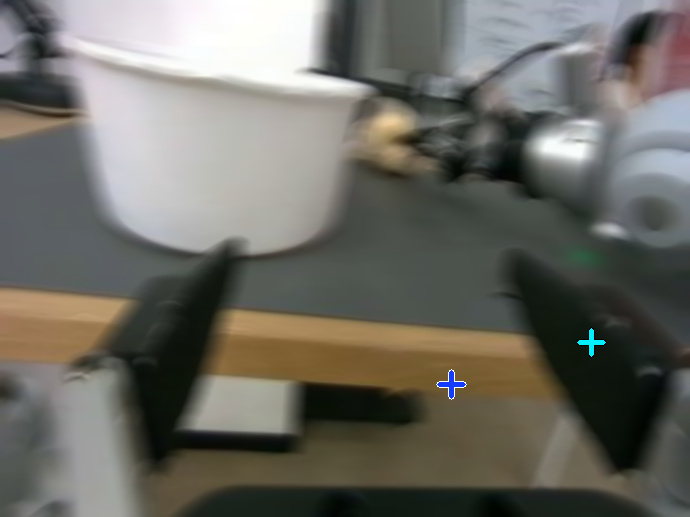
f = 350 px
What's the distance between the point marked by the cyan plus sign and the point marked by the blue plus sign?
approximately 14.8 cm
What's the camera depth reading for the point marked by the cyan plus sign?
approximately 8.4 cm
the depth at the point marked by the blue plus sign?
approximately 22.4 cm
